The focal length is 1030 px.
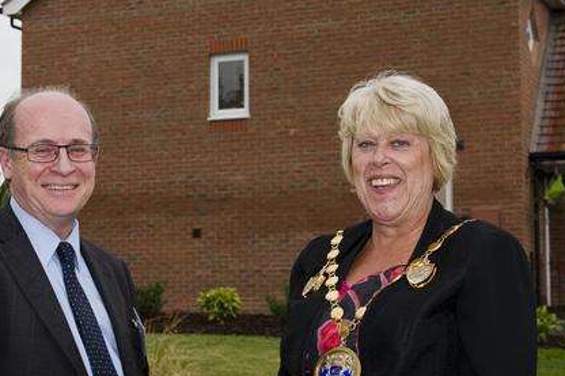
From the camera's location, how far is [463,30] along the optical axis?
17.4 m

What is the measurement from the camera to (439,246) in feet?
8.28

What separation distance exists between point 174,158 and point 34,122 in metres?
16.4

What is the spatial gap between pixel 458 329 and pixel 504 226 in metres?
14.9

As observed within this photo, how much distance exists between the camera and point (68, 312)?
2617 mm

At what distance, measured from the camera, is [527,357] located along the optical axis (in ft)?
7.85

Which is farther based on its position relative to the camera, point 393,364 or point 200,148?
point 200,148

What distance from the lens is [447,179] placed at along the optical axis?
8.98 feet

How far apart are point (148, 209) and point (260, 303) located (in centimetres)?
285

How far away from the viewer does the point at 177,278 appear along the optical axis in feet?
61.3

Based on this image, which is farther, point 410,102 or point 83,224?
point 83,224

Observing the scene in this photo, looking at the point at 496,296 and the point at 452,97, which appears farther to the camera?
the point at 452,97

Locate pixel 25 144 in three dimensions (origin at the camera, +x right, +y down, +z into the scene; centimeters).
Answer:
(-68, -12, 267)

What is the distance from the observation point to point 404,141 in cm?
265

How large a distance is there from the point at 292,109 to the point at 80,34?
457 centimetres

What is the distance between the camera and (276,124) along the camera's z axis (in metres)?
18.4

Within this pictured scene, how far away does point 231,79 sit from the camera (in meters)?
19.1

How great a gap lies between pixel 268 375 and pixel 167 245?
28.1ft

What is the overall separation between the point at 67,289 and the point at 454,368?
3.30 feet

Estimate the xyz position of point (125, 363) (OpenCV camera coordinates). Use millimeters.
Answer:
(-430, 481, 2785)

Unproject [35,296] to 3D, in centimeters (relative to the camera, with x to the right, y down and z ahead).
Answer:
(-61, 27, 250)
